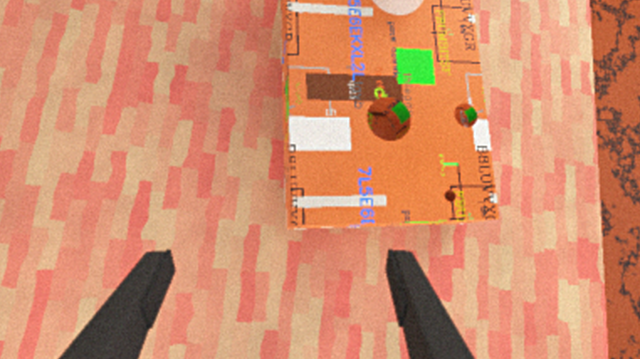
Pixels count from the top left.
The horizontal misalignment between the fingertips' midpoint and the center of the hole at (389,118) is 3.9 inches.
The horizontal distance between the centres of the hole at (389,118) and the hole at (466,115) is 1.9 inches.
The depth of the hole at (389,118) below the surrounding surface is 0.9 inches.
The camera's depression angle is 76°.
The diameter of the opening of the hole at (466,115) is 0.6 inches.
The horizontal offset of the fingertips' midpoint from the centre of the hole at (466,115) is 5.5 inches.
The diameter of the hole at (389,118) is 1.0 inches.
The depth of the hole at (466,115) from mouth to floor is 0.4 inches.
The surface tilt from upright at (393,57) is 90°.
